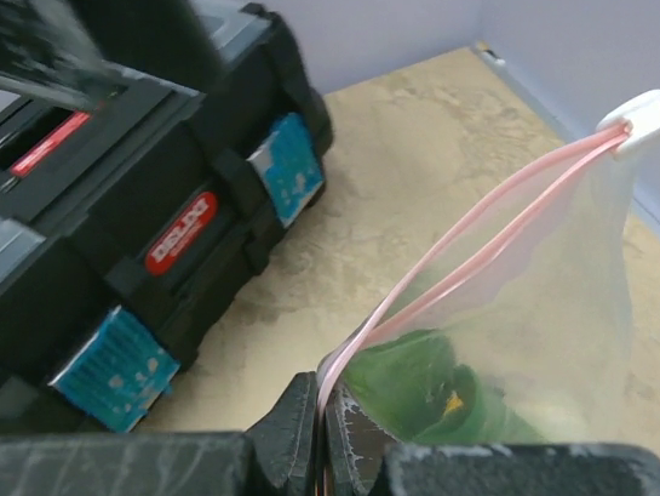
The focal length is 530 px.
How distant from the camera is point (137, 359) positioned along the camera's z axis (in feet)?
1.235

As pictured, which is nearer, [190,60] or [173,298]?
[190,60]

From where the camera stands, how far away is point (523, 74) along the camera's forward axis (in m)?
0.668

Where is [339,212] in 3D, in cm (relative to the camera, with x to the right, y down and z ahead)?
(1.0, -3.9, 57.9)

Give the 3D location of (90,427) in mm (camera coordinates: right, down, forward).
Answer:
(-166, 124, 360)

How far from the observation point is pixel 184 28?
20.3cm

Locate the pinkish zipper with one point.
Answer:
(466, 232)

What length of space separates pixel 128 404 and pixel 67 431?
0.148 feet

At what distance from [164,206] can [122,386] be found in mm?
132

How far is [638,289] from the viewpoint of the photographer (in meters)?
0.471

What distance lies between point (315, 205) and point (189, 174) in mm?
212

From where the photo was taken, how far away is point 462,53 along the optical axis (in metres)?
0.723

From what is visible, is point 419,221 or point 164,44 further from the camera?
point 419,221

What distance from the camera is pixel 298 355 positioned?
1.582ft

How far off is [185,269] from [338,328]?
6.20 inches

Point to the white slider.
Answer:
(642, 123)

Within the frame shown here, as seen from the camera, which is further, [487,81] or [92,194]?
[487,81]

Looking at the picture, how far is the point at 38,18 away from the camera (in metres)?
0.136

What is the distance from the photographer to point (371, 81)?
0.715 meters
